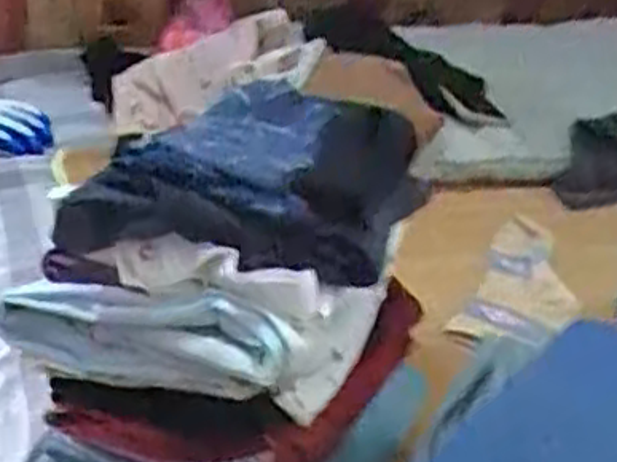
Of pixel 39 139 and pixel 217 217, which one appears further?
pixel 39 139

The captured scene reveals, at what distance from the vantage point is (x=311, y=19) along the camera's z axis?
1431mm

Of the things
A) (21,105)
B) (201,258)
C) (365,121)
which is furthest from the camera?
(21,105)

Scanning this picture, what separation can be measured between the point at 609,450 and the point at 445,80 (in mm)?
681

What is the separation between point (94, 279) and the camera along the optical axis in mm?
592

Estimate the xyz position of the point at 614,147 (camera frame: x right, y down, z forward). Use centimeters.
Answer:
(36.5, -10.0, 120.2)

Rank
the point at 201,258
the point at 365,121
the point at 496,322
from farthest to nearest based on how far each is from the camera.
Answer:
the point at 496,322
the point at 365,121
the point at 201,258

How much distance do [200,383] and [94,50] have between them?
810 millimetres

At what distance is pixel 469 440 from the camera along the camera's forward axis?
23.75 inches

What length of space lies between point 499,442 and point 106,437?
254 mm

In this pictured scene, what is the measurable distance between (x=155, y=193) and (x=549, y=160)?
0.779 meters

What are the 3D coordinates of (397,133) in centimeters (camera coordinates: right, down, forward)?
(7.2, -8.0, 80.3)

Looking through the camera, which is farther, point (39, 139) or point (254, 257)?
point (39, 139)

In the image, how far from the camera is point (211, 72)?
49.29 inches

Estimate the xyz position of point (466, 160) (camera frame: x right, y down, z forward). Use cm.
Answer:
(18.6, -8.4, 117.5)

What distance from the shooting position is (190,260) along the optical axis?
554mm

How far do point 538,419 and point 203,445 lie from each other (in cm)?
20.9

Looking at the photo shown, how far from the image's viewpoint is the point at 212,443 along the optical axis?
1.962 ft

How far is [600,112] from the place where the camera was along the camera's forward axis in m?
1.277

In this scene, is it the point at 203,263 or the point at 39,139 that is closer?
the point at 203,263

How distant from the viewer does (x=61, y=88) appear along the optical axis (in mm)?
1264

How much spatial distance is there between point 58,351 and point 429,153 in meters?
0.639

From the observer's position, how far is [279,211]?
56.0 cm
